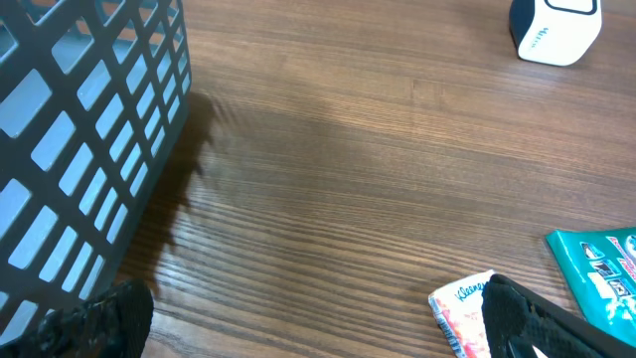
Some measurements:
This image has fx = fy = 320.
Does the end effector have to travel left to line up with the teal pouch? no
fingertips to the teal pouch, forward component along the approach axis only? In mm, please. 152 mm
